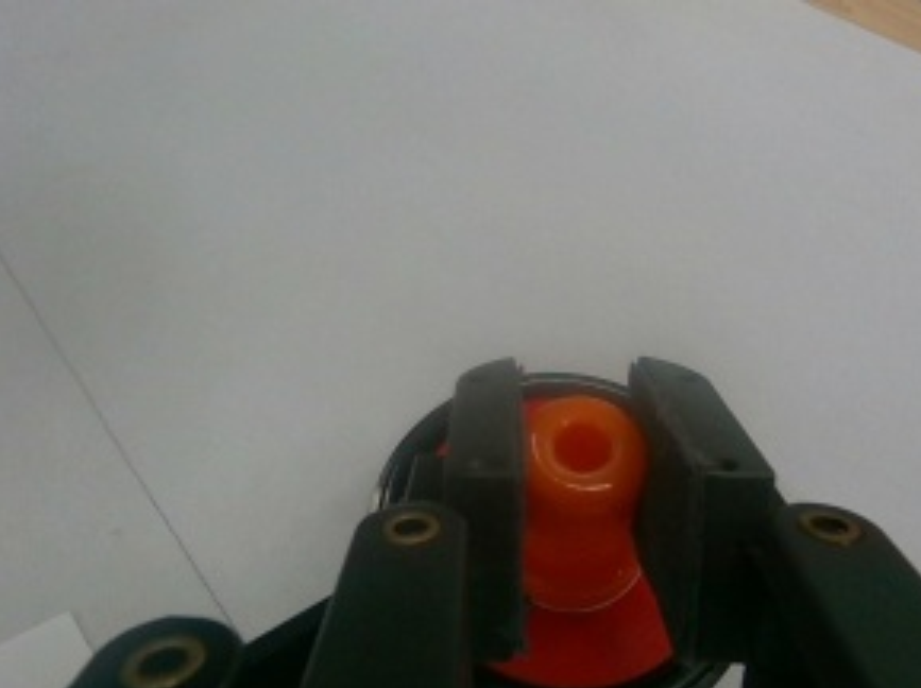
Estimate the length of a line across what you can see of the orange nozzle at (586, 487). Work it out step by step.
Physical size ≈ 3.0 cm
Edges: (586, 396), (586, 609)
Size in pixels = 609 − 396 = 213 px
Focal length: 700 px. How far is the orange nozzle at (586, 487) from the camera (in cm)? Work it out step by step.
Depth = focal length × physical size / size in pixels = 700 × 3.0 / 213 = 9.9 cm
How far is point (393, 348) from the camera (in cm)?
15.9
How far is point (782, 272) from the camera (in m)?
0.182
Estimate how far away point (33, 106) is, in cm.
20.8
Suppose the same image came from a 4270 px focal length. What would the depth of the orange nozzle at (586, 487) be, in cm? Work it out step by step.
Depth = focal length × physical size / size in pixels = 4270 × 3.0 / 213 = 60.1 cm
